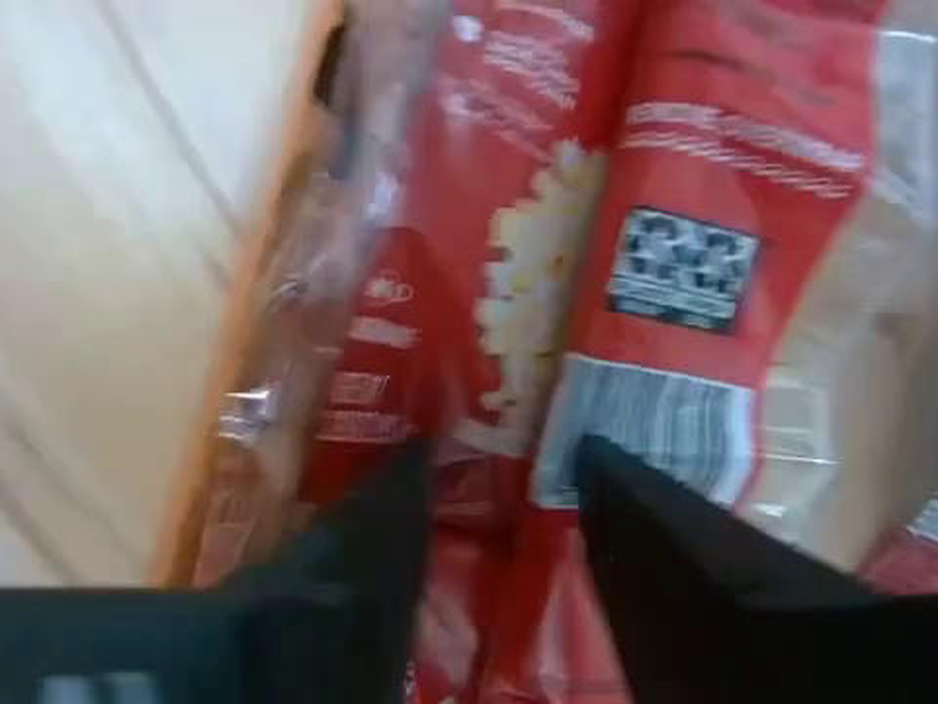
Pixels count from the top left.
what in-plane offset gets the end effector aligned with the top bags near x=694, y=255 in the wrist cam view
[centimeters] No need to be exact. right by 3 centimetres, then up by 3 centimetres
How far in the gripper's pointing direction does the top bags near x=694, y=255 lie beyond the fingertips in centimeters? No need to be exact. 2 centimetres
